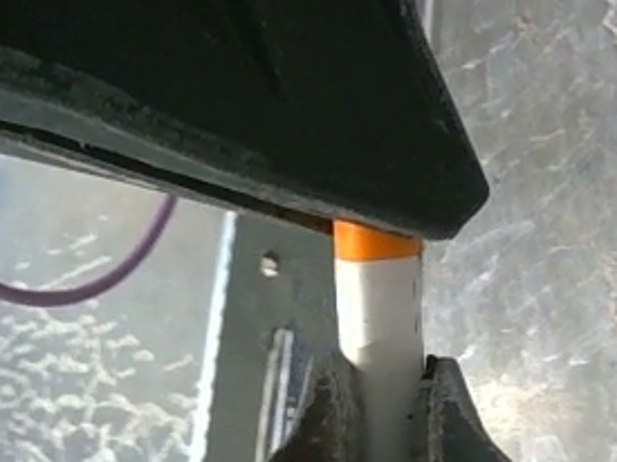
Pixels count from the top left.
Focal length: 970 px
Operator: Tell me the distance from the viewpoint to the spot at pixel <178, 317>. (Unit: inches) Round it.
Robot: about 18in
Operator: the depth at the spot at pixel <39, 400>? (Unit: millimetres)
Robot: about 569mm
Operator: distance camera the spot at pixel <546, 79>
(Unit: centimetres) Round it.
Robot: about 33cm
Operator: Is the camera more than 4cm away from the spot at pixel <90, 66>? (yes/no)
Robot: yes
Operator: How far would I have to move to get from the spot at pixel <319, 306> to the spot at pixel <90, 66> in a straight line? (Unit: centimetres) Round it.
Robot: about 29cm
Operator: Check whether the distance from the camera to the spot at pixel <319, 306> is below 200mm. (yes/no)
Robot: no
